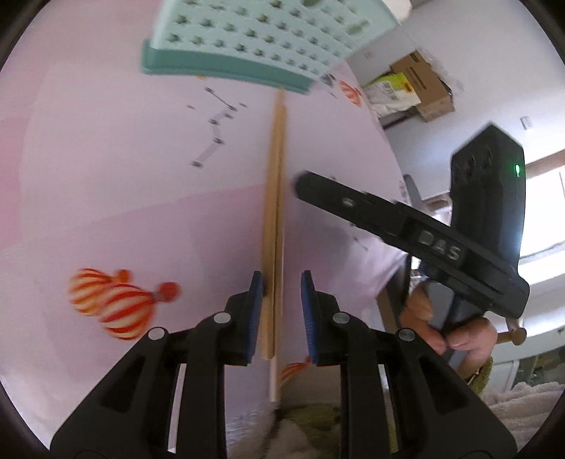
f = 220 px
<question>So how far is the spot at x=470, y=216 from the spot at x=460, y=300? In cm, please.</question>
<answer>They're about 6.1 centimeters apart.</answer>
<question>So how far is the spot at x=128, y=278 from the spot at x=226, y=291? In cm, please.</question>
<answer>They're about 5.6 centimeters apart.</answer>
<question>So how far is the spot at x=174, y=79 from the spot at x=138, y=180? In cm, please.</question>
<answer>They're about 9.1 centimeters apart.</answer>
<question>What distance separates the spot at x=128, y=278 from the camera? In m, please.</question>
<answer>Depth: 0.085 meters.</answer>
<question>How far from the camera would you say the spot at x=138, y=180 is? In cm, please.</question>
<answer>It's about 9.9 centimeters away.</answer>
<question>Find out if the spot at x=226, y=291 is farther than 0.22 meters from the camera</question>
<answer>nope</answer>
